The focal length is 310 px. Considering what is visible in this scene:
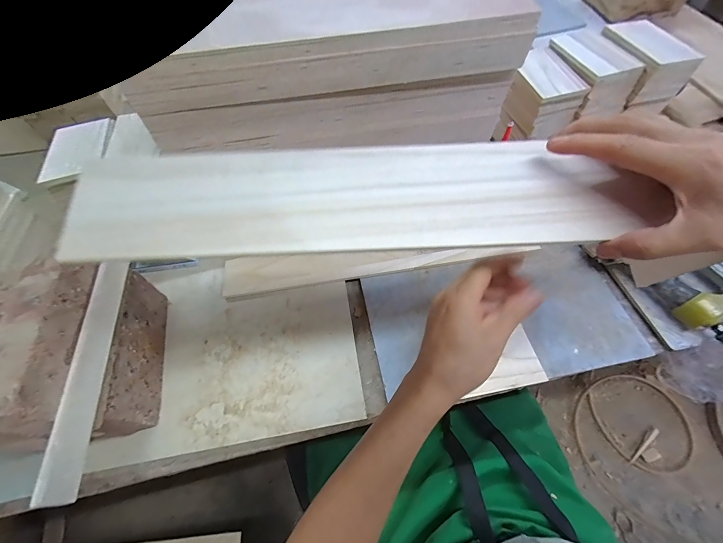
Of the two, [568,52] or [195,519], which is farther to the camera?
[195,519]

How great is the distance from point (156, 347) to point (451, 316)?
437mm

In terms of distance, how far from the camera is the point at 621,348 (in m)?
0.459

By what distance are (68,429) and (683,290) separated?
76.3 centimetres

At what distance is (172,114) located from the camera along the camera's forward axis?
429mm

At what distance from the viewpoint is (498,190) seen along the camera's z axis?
0.778 feet

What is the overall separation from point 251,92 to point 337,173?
0.924ft

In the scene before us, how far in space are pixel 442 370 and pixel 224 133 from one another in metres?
0.450

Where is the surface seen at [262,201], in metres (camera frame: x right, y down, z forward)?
(-0.077, -0.054, 0.238)

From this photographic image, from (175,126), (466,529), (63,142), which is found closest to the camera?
(466,529)

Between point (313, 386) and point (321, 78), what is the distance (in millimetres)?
435

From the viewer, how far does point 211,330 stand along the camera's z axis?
491 millimetres

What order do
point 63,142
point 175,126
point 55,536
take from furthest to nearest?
point 55,536 > point 63,142 > point 175,126

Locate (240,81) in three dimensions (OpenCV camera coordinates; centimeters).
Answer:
(-16.3, -25.5, 41.1)

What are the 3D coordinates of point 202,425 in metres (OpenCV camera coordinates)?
(-0.218, 0.211, 0.420)

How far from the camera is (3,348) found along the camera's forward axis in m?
0.274

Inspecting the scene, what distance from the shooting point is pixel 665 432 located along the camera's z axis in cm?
96.0

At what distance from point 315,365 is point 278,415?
82 mm

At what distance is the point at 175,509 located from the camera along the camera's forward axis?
905mm

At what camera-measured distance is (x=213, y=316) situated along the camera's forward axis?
50.6 centimetres

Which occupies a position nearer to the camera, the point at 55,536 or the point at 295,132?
the point at 295,132

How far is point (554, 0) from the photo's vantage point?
1046 mm

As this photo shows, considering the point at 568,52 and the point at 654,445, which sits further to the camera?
the point at 654,445
